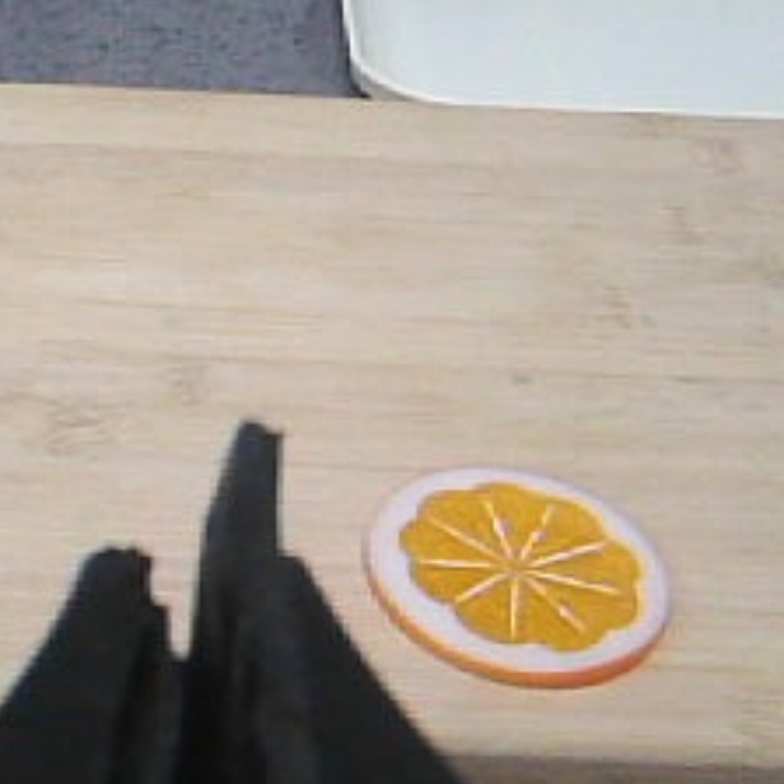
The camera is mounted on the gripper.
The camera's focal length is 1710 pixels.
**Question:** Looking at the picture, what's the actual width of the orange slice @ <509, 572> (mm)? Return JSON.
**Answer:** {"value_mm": 57}

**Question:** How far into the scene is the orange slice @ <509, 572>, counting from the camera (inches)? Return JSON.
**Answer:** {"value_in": 13.1}

